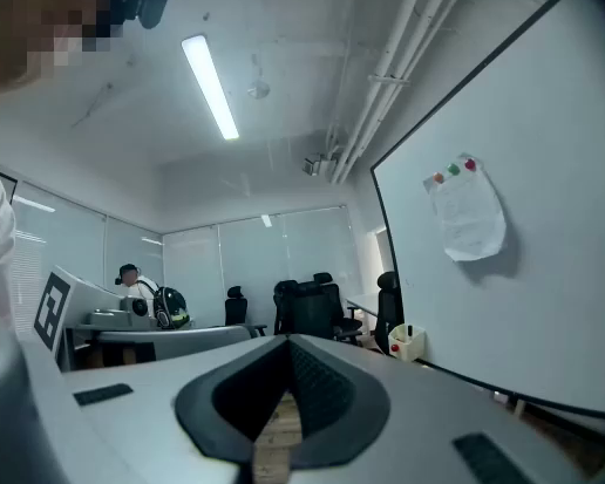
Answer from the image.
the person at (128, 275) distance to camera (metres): 1.26
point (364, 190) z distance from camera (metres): 2.96
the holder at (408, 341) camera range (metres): 0.58
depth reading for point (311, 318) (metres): 2.06
